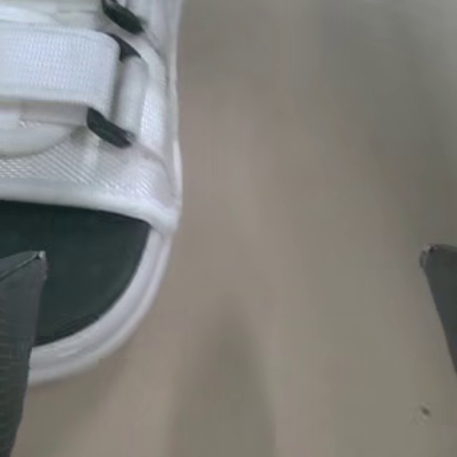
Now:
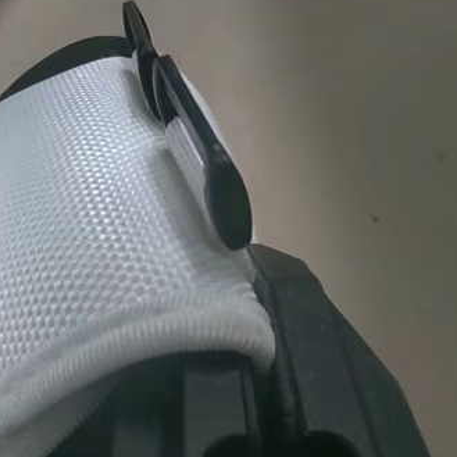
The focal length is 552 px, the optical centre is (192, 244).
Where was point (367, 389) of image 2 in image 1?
on the gripper
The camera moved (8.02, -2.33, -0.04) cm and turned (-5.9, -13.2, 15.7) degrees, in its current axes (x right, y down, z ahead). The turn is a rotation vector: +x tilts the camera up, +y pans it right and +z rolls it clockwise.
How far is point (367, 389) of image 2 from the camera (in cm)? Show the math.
Same point in image 1: it moves with the camera, so can't triangulate
Depth by eye ≈ 6.3 cm
